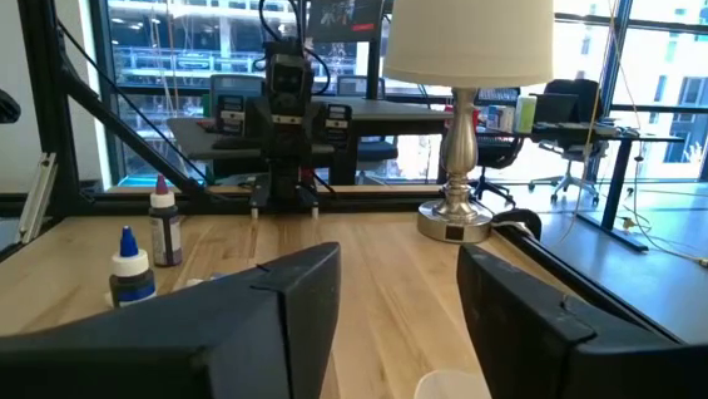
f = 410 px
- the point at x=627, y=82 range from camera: 3.60 m
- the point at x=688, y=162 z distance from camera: 3.98 m
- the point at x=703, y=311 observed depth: 1.97 m
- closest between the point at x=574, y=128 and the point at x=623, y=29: the point at x=574, y=128
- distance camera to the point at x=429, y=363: 0.38 m
